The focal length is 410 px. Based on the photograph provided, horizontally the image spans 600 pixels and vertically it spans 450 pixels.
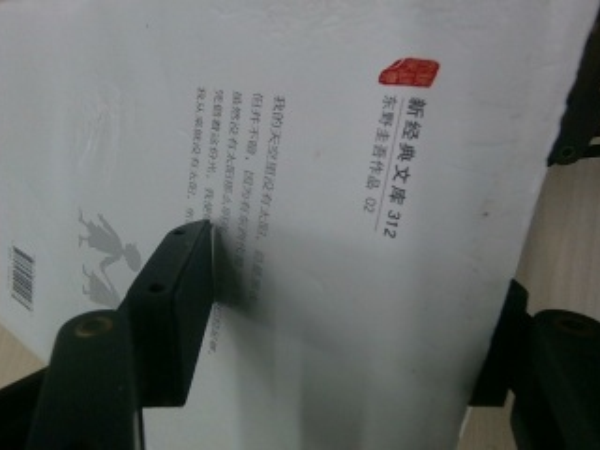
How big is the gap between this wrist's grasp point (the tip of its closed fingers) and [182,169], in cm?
4.2

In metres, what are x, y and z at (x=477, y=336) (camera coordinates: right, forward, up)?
(0.032, 0.077, -0.020)

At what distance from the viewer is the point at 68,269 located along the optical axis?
0.167m

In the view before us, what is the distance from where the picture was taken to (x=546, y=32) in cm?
6.9

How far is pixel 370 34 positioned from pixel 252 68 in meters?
0.028

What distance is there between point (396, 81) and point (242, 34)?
0.129ft

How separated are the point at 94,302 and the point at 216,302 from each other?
80mm

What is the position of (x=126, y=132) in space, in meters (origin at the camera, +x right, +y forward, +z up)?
(-0.059, 0.133, 0.031)

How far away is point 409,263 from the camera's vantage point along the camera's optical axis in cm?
8.0

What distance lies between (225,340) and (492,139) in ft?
0.261

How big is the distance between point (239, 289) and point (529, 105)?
7.3 cm

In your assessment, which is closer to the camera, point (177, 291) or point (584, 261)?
point (177, 291)

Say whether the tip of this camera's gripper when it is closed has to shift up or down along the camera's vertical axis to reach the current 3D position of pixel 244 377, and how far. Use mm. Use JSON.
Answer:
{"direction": "down", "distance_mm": 33}

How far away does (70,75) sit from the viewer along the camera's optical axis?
154mm

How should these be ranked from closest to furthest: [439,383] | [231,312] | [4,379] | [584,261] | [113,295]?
1. [439,383]
2. [231,312]
3. [113,295]
4. [584,261]
5. [4,379]

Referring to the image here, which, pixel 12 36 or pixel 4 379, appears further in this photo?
pixel 4 379

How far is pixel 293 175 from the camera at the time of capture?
0.299 feet

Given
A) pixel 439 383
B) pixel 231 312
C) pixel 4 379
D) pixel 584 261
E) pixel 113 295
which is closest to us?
pixel 439 383

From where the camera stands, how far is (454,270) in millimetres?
77

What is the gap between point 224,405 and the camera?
0.113 metres

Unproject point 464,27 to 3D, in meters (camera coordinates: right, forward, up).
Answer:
(0.029, 0.074, 0.035)

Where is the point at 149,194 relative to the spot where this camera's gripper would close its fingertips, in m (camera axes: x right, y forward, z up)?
(-0.050, 0.015, 0.018)

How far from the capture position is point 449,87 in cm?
7.5

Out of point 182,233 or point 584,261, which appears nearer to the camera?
point 182,233

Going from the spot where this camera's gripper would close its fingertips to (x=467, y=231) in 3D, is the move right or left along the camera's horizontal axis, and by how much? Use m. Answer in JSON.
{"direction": "right", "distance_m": 0.029}

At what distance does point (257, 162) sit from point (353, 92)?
2.7 cm

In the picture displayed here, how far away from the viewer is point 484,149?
0.239 feet
